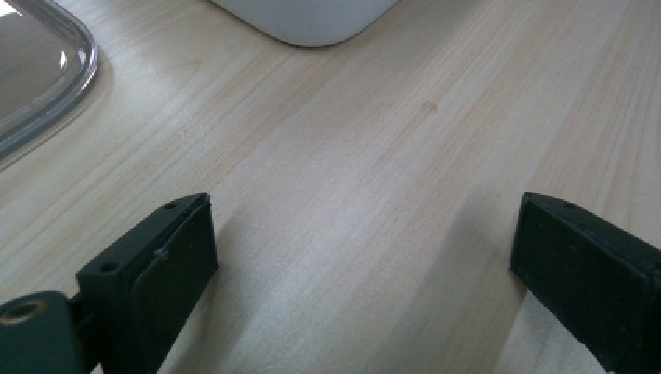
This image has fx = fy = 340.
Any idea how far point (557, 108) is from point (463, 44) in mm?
approximately 46mm

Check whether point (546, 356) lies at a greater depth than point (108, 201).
no

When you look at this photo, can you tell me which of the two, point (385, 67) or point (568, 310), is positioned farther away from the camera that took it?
point (385, 67)

